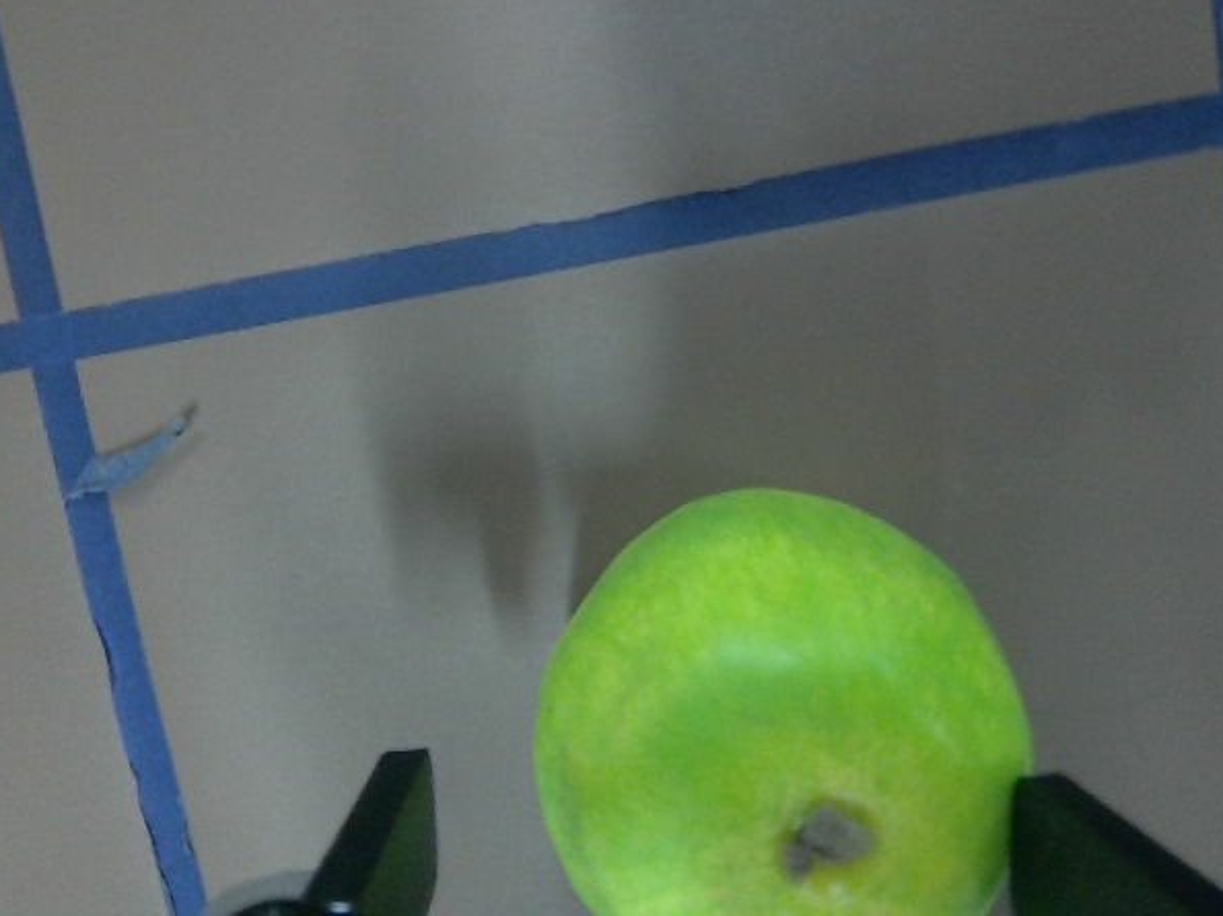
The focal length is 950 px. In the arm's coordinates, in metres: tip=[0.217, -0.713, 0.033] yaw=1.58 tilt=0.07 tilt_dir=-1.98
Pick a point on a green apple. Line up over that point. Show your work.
Green apple: pixel (783, 721)
Where the gripper would land: (717, 768)
Error right in the picture ≈ 0.009 m
Error up in the picture ≈ 0.019 m
Picture right, in the arm's axes = (cos(yaw), sin(yaw)) = (cos(1.58), sin(1.58)) = (-0.009, 1.000)
Picture up, in the arm's axes = (-sin(yaw), cos(yaw)) = (-1.000, -0.009)
Move = error right · picture right + error up · picture up = 0.009 · (-0.009, 1.000) + 0.019 · (-1.000, -0.009) = (-0.019, 0.009) m
Goal = tip + move = (0.217, -0.713) + (-0.019, 0.009) = (0.198, -0.704) m
Distance to move = √((-0.019)² + 0.009²) = 0.021 m
Lined up to begin with (within 0.02 m)? 0.021 ≥ 0.02, so no
